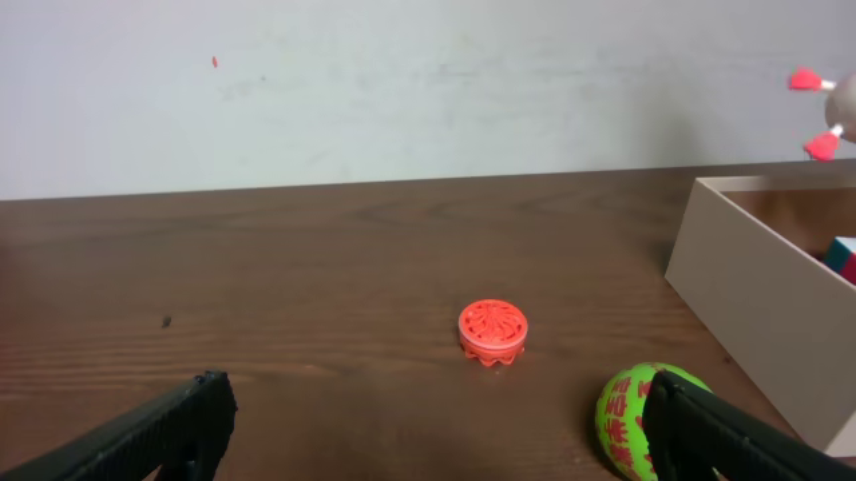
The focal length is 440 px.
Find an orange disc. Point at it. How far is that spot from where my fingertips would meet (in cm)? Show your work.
Where the fingertips would meet: pixel (428, 395), depth ~ 9.5 cm
Orange disc: pixel (494, 329), depth ~ 32.7 cm
Ahead = object depth - fingertip depth = 32.7 - 9.5 = 23.2 cm
Right of the fingertips ~ 4.7 cm
Down from the fingertips ~ 3.3 cm
Straight-line distance = sqrt(ahead**2 + right**2 + down**2) = sqrt(23.2**2 + 4.7**2 + 3.3**2) = 23.9 cm
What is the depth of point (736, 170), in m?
0.634
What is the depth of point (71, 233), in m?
0.513
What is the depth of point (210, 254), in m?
0.466
